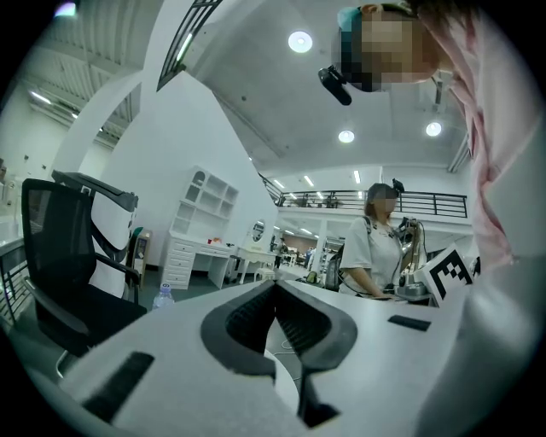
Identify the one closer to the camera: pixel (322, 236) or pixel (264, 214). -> Pixel (264, 214)
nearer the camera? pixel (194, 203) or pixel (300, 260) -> Pixel (194, 203)
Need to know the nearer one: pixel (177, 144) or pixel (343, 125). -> Pixel (177, 144)
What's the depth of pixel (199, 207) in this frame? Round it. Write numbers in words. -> Six feet
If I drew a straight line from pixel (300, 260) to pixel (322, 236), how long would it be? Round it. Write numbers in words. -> Eight feet
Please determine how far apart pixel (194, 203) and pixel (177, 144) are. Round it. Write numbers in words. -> Three feet
